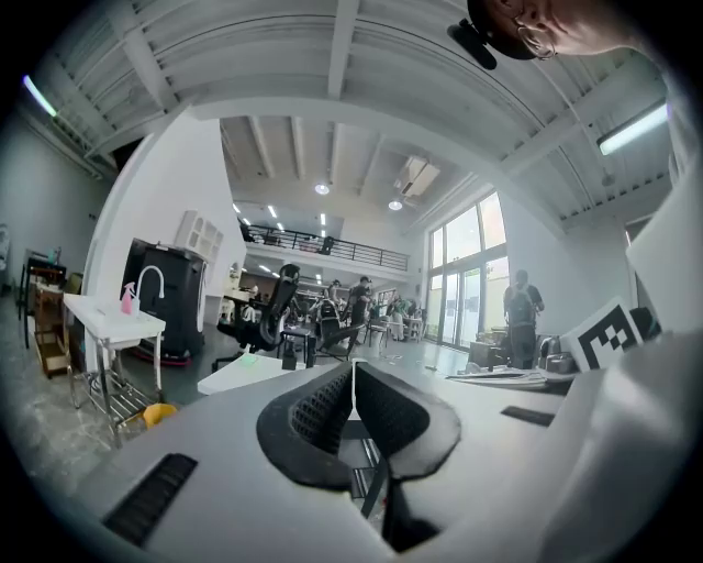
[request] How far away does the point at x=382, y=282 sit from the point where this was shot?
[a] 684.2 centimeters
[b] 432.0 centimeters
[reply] a
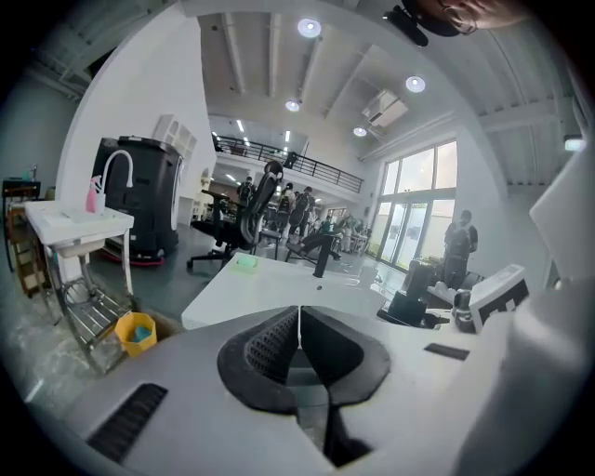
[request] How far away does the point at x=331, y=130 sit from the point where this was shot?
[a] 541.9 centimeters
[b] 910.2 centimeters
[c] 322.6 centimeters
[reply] a
